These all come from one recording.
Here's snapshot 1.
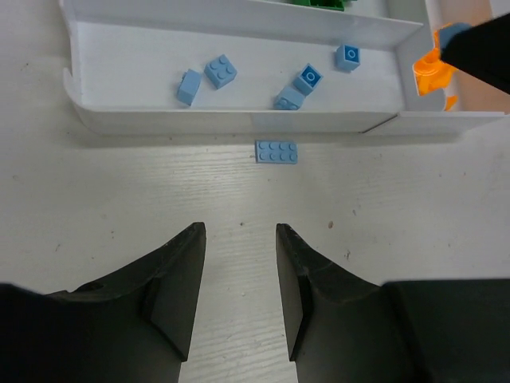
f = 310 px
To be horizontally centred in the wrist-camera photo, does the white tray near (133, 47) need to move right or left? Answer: right
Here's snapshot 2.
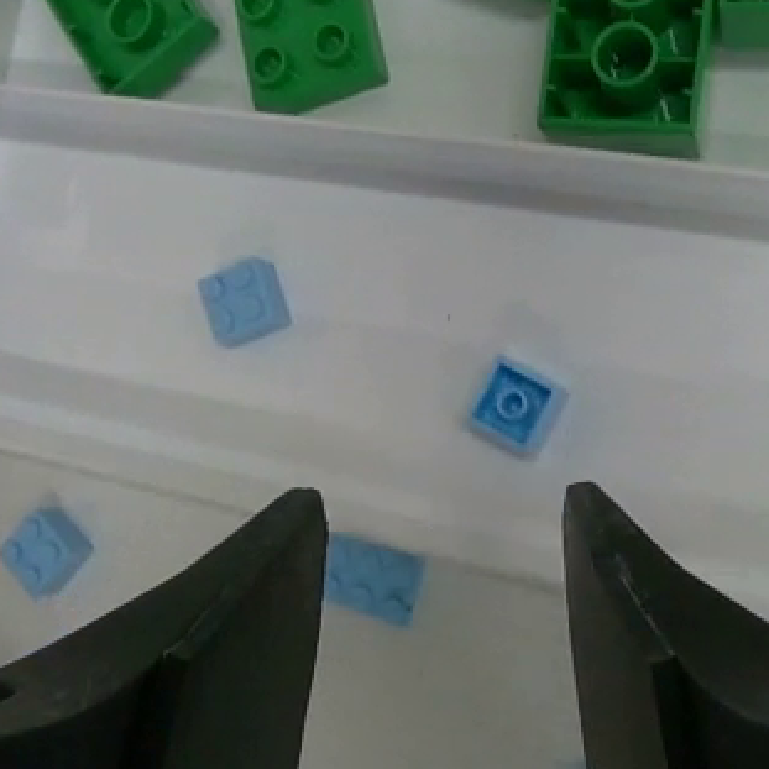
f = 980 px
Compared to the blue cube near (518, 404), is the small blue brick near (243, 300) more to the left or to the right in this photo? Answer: left
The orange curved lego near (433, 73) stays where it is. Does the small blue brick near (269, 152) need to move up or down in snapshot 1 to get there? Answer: up
